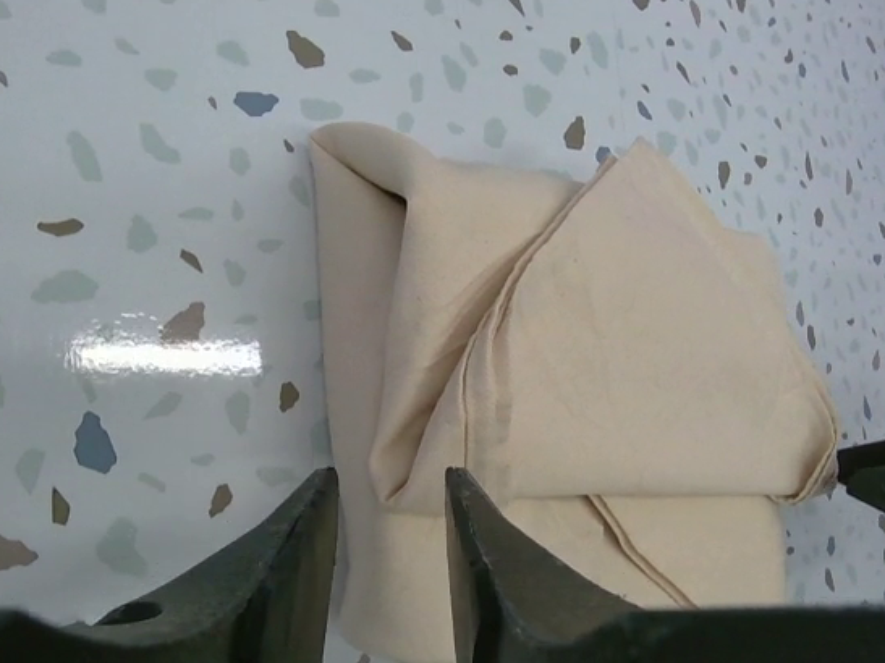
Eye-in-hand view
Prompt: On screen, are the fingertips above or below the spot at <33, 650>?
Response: The fingertips appear above the spot at <33, 650> in the photo.

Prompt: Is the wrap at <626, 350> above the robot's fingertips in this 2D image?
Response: Yes.

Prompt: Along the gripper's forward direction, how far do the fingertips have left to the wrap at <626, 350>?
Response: Still 10.0cm.

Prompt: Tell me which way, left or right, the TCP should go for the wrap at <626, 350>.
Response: Right, judging by the image.

